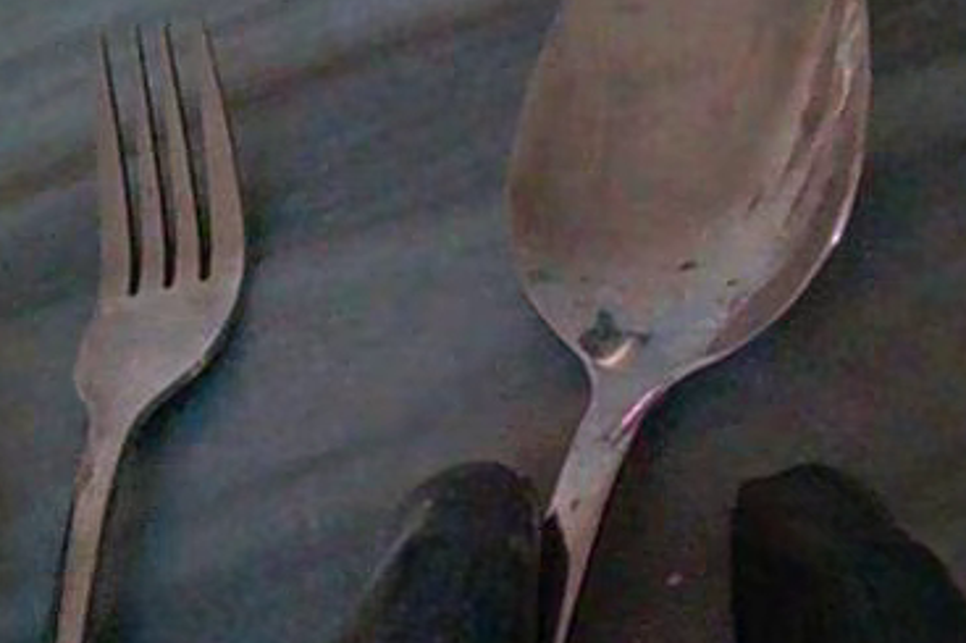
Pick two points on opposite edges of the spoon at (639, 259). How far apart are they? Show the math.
True span ~ 3.5 cm
Endpoints: (511, 227), (798, 299)
Apparent span = sqrt((798 - 511)**2 + (299 - 227)**2) = 296 px
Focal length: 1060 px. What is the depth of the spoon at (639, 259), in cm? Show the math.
Depth = focal length * true span / apparent span = 1060 * 3.5 / 296 = 12.5 cm
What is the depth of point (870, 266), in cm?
11.3
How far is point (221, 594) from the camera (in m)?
0.11
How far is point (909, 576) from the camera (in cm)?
9.0
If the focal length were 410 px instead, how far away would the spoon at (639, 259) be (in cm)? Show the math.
Depth = focal length * true span / apparent span = 410 * 3.5 / 296 = 4.8 cm
